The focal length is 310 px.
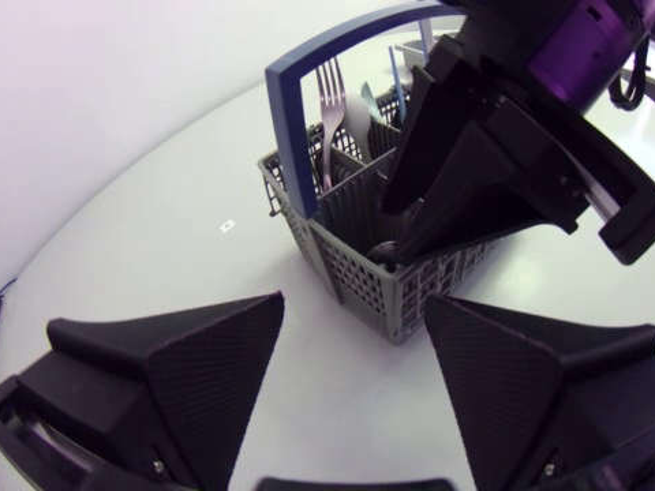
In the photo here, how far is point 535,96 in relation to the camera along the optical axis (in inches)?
2.92

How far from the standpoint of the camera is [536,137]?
0.230ft

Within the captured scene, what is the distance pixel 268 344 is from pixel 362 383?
0.163 meters

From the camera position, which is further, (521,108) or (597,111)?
(597,111)

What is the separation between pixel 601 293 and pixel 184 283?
0.444 m

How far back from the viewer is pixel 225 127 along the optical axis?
54.6 centimetres

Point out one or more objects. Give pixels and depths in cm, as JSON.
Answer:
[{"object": "metal fork", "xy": [328, 111], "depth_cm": 24.1}]

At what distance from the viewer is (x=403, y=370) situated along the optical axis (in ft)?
0.747

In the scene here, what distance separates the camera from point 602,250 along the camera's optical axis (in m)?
0.236

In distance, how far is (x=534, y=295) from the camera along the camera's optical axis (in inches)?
9.22

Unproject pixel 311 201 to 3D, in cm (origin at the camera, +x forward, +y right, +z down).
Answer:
(17.6, -0.9, -2.5)

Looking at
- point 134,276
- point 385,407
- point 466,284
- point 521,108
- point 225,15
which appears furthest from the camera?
point 225,15

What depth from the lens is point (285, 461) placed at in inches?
7.82

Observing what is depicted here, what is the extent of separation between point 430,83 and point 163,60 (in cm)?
61.9

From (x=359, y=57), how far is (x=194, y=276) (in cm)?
63.7

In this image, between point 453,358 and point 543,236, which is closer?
point 453,358

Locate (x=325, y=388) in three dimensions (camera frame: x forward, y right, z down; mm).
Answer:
(232, -3, 116)

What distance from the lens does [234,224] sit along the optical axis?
371 millimetres
